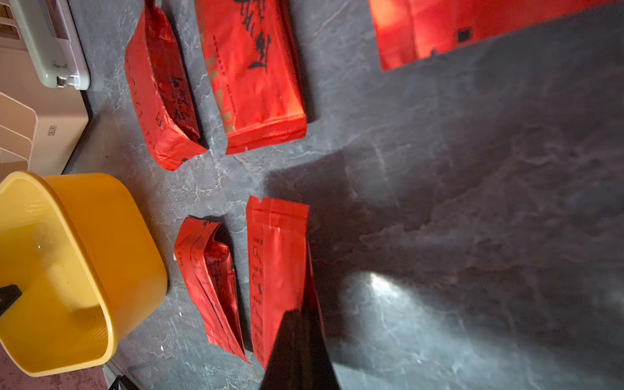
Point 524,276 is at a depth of 80 mm.
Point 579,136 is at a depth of 67 mm.
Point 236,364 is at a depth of 197 mm.
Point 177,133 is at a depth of 145 mm.
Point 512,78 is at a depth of 72 mm.
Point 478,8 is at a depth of 65 mm.
